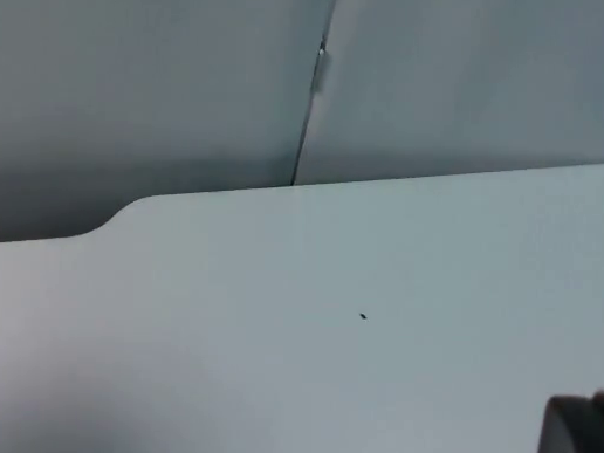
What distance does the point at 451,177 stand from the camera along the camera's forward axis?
0.600m

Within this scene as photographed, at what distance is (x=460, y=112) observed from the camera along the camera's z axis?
548 mm

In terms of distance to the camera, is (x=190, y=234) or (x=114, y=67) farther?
(x=190, y=234)

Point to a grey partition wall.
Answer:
[122,69]

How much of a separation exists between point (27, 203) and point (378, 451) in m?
0.337

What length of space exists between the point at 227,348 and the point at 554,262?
27.3cm

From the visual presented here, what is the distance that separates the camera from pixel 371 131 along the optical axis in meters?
0.559

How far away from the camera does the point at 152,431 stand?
485 mm

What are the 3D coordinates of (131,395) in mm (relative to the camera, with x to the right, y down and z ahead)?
(-117, 117, 494)

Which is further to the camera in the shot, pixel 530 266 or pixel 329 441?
pixel 530 266

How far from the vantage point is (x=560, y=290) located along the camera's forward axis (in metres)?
0.567

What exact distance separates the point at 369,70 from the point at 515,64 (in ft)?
0.339

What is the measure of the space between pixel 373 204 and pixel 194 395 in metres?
0.208

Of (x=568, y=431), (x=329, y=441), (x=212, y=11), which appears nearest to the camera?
(x=568, y=431)

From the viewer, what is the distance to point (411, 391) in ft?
1.699

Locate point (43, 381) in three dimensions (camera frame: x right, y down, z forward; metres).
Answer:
(-0.176, 0.106, 0.491)

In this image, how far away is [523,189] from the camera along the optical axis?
604mm

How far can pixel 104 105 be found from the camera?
495 mm
